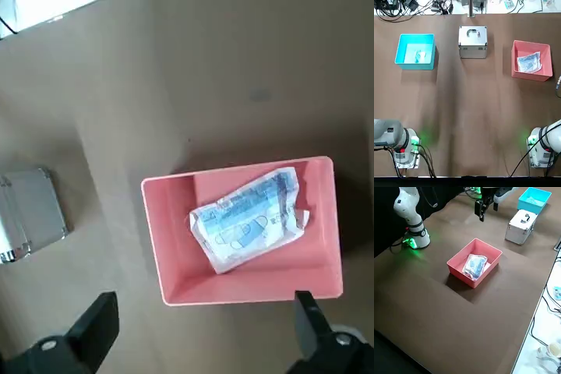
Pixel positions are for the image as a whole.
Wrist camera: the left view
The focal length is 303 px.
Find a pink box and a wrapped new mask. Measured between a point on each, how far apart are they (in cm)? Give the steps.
Pink box: at (326, 269), depth ≈ 58.8 cm
Wrapped new mask: at (248, 219), depth ≈ 58.2 cm
Difference across the image ≈ 18.0 cm
Depth difference = 58.8 - 58.2 = 0.6 cm
Distance = √(difference across the image² + depth difference²) = √(18.0² + 0.6²) = 18.0 cm
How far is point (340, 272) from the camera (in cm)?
50.1
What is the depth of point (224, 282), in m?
0.602
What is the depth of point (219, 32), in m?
0.558
